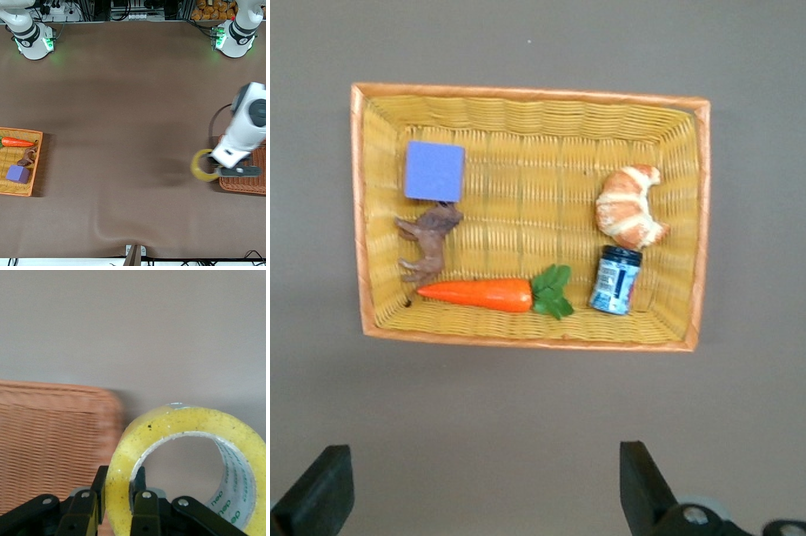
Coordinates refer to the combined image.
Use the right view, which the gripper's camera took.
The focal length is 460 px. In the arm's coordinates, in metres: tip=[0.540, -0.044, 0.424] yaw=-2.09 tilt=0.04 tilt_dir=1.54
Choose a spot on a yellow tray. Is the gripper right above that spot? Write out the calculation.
Yellow tray: at (528, 335)
Spot straight below the gripper: (516, 290)
Gap right in the image ~ 0.014 m
Gap up in the image ~ -0.051 m
Image right, in the arm's axes = (cos(yaw), sin(yaw)) = (cos(-2.09), sin(-2.09)) = (-0.496, -0.868)
Image up, in the arm's axes = (-sin(yaw), cos(yaw)) = (0.868, -0.496)
Move = gap right * image right + gap up * image up = 0.014 * (-0.496, -0.868) + (-0.051) * (0.868, -0.496) = (-0.051, 0.013) m
New position = tip + move = (0.540, -0.044) + (-0.051, 0.013) = (0.489, -0.031) m
Distance to move = sqrt((-0.051)**2 + 0.013**2) = 0.053 m
Lined up (within 0.02 m)? 0.053 >= 0.02, so no
